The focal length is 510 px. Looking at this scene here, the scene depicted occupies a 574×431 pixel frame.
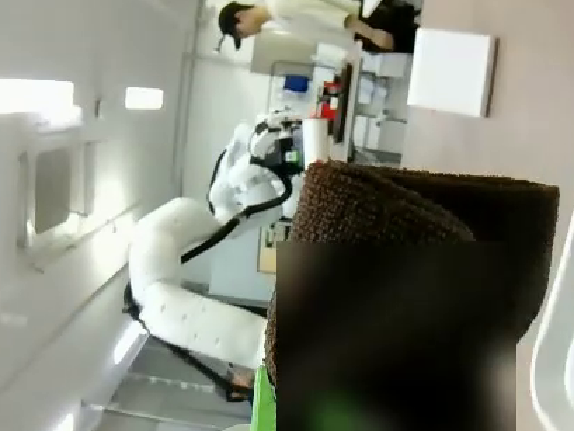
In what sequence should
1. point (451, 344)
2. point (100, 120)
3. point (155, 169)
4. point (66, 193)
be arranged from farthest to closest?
point (155, 169) > point (100, 120) > point (66, 193) > point (451, 344)

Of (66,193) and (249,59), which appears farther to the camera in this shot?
(249,59)

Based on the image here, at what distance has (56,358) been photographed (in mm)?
3254

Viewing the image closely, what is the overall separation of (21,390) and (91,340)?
1123mm

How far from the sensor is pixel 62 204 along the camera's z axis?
319.6cm

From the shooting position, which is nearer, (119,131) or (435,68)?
(435,68)

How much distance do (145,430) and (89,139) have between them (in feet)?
7.753

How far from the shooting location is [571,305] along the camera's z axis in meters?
0.343

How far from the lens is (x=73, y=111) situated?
3.182 metres

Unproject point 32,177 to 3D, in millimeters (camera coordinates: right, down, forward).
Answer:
(-1471, -233, 2739)

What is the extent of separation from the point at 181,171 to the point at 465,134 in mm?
5213

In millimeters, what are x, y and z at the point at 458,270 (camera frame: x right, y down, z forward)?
(36, 11, 104)

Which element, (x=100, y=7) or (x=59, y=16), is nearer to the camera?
(x=59, y=16)

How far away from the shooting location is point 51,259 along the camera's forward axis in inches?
122.04

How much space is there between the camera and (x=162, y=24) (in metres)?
4.584

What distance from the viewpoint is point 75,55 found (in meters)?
3.086

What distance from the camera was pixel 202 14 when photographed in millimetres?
5244

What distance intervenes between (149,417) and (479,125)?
13.536ft

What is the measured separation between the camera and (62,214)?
3235mm

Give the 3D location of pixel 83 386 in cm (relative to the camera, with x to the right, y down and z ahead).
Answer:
(-162.2, 135.1, 372.3)

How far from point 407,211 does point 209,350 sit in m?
0.936

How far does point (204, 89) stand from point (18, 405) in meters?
3.797

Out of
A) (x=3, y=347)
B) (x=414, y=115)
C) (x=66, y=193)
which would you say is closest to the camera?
(x=414, y=115)
